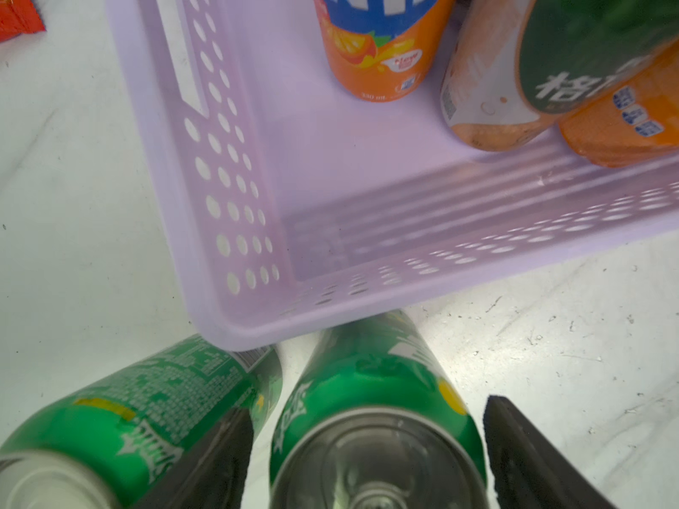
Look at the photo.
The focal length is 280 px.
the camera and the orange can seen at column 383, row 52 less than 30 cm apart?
yes
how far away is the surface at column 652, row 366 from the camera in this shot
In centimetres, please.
17.1 cm
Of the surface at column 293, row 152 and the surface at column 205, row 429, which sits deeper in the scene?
the surface at column 293, row 152
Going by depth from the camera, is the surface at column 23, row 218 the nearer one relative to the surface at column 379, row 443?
no
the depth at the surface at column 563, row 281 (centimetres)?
17.1 cm
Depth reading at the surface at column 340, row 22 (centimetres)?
11.2 cm
